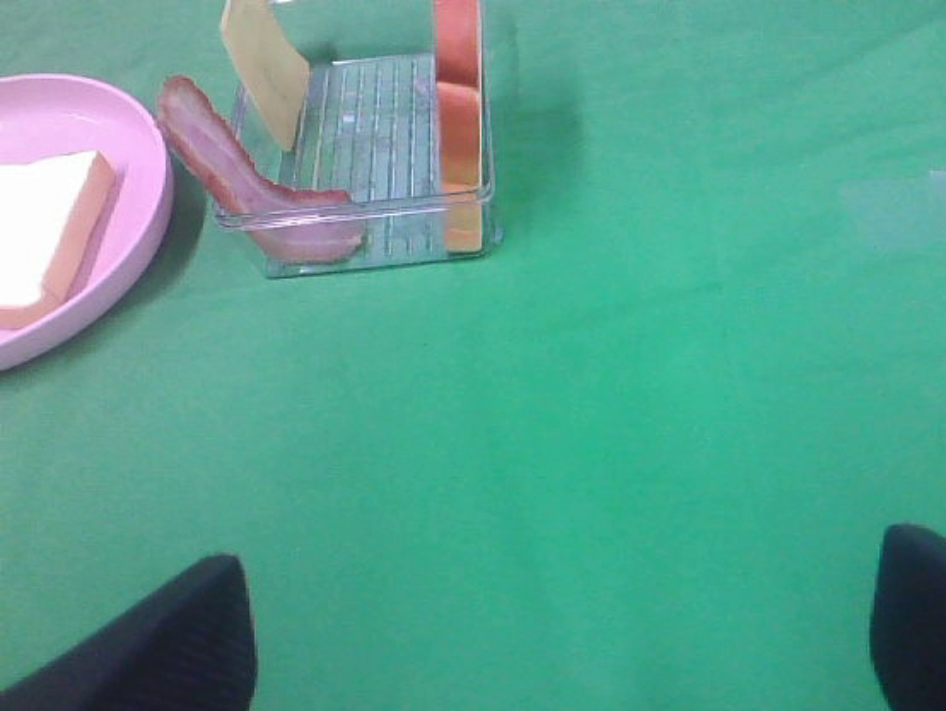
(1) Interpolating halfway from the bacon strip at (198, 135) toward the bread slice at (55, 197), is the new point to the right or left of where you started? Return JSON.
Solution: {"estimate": "left"}
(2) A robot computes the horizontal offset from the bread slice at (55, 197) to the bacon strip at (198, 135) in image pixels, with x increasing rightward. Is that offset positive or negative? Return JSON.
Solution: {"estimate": "positive"}
